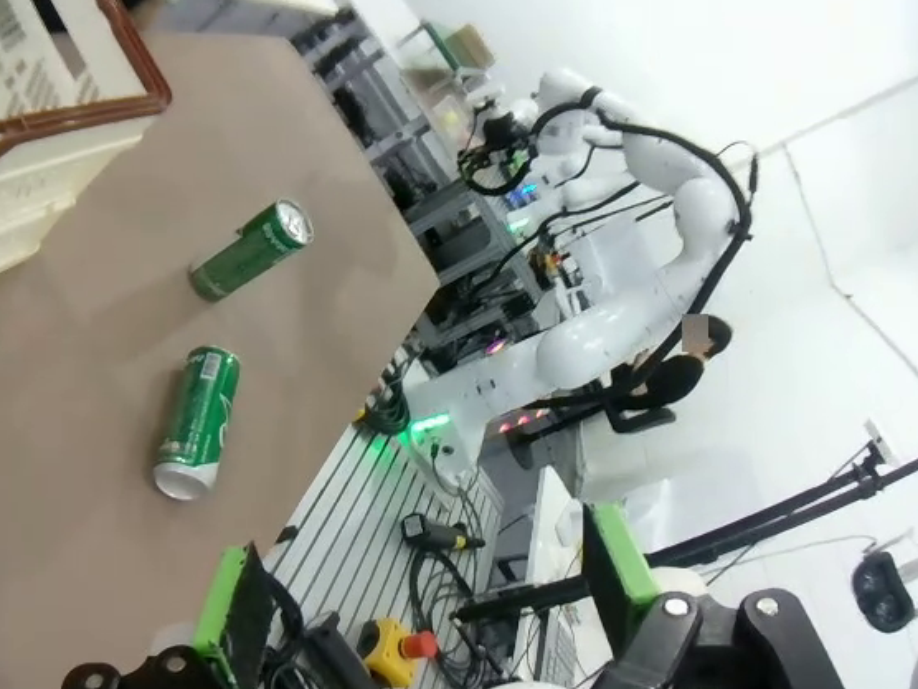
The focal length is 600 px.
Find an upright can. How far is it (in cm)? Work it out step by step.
Position in the image: (253, 250)
Opposite edges: (237, 233), (263, 273)
Size in pixels = √((263 - 237)² + (273 - 233)²) = 48 px
Actual size ≈ 5.4 cm
Distance from the camera = focal length · actual size / size in pixels = 600 · 5.4 / 48 = 67.5 cm
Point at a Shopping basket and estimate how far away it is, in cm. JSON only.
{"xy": [75, 113], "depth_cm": 29.2}
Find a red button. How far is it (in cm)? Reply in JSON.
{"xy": [421, 645], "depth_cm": 82.4}
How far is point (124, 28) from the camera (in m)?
0.346
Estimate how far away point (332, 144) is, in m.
1.319
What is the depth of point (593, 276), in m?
3.395
